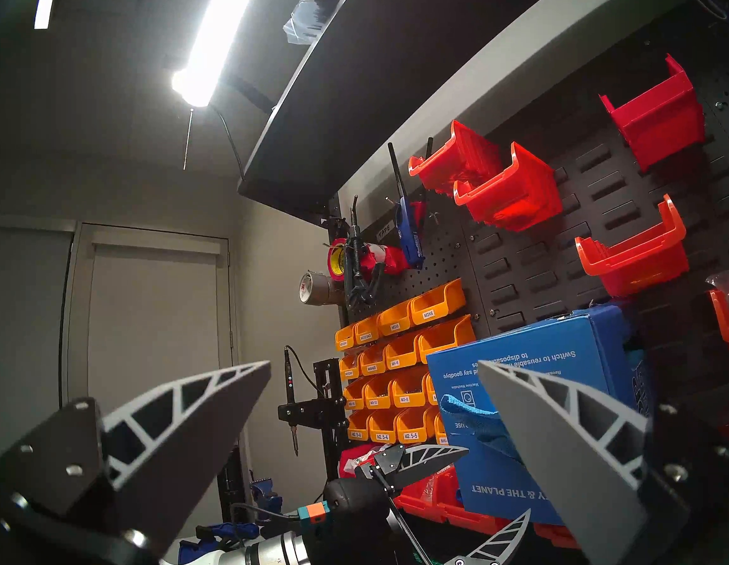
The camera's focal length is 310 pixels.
1. How far does the camera sit from the spot at (x=613, y=246) in cm?
38.8
2. what's the gap in depth from the spot at (x=556, y=355) to the spot at (x=374, y=57)
Answer in cm.
33.5
3. What's the range from the camera to the spot at (x=303, y=284) in cm?
87.0
